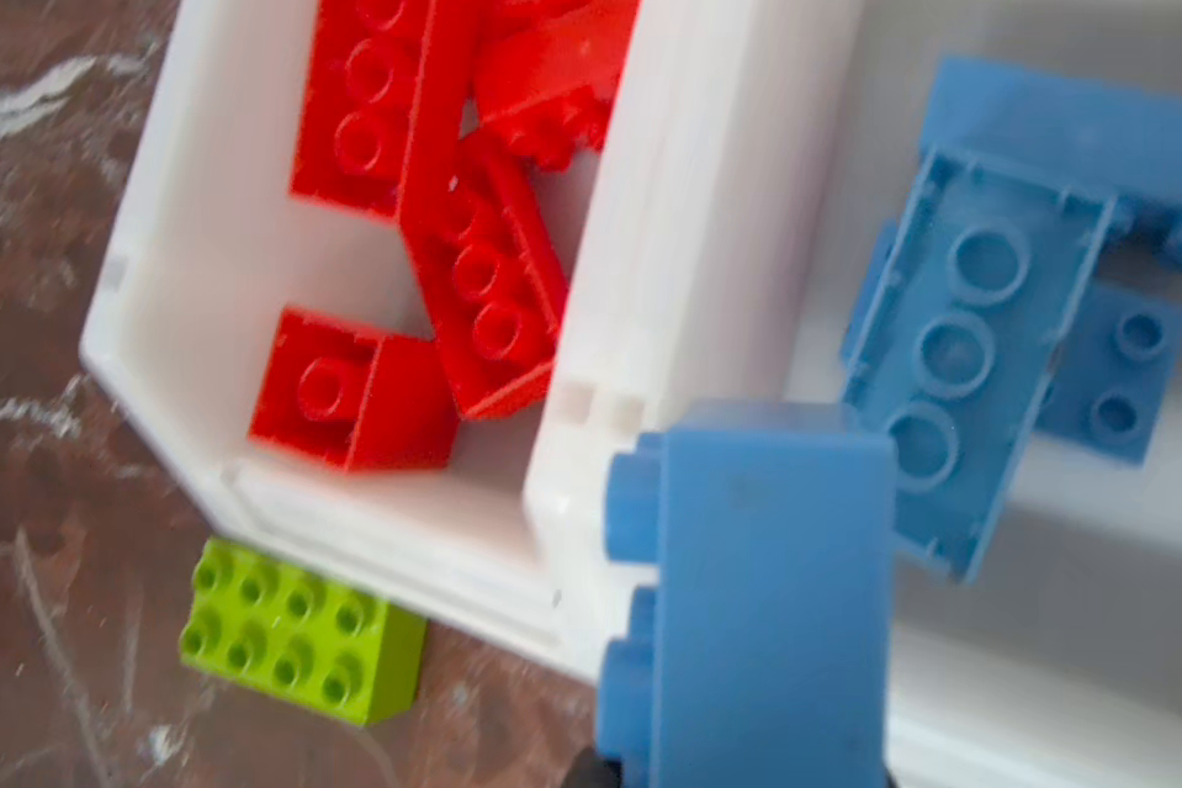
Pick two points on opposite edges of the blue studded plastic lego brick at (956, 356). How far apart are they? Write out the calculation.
Physical size ≈ 3.3 cm
Opposite edges: (863, 320), (1042, 390)
Size in the image = √((1042 − 863)² + (390 − 320)²) = 192 px
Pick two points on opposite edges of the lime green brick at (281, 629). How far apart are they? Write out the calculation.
Physical size ≈ 6.7 cm
Opposite edges: (194, 597), (415, 679)
Size in the image = √((415 − 194)² + (679 − 597)²) = 236 px
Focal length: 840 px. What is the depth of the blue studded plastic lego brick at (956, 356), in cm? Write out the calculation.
Distance from the camera = focal length × physical size ÷ size in the image = 840 × 3.3 ÷ 192 = 14.4 cm
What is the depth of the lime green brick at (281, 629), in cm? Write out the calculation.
Distance from the camera = focal length × physical size ÷ size in the image = 840 × 6.7 ÷ 236 = 23.8 cm
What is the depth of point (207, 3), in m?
0.181
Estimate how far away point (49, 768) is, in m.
0.263
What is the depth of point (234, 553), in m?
0.230
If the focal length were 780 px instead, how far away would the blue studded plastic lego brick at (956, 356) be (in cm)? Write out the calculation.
Distance from the camera = focal length × physical size ÷ size in the image = 780 × 3.3 ÷ 192 = 13.4 cm
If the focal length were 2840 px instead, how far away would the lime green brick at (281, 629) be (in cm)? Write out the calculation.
Distance from the camera = focal length × physical size ÷ size in the image = 2840 × 6.7 ÷ 236 = 80.6 cm
